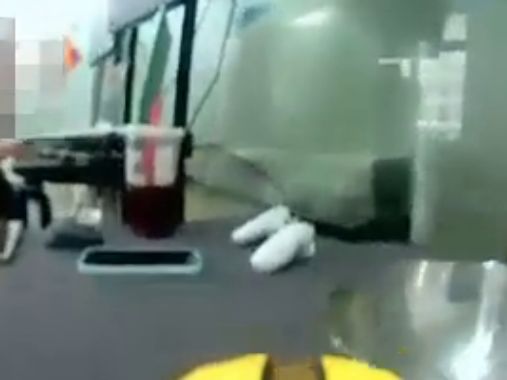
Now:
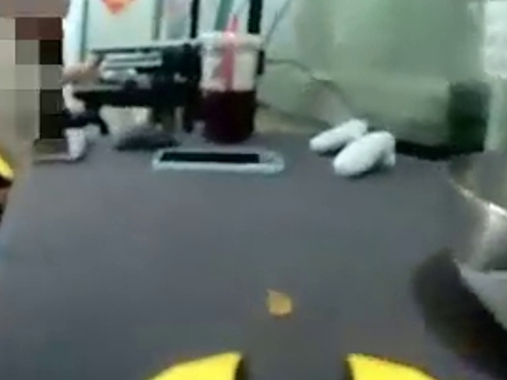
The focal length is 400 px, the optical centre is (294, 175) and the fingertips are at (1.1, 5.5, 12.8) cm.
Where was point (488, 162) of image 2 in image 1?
[378, 279]
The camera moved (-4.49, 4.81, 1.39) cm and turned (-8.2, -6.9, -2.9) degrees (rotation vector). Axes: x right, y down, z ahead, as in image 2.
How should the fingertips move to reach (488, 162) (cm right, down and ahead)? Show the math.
Same point in image 1: (378, 279)
Lens distortion: too large to triangulate
Depth ≈ 26.3 cm
Right of the camera ≈ 14.0 cm
Down from the camera ≈ -0.9 cm
Offset = (right, down, depth) - fingertips = (14.0, -0.9, 26.3) - (1.1, 5.5, 12.8) = (12.9, -6.4, 13.5) cm
Between the fingers? no
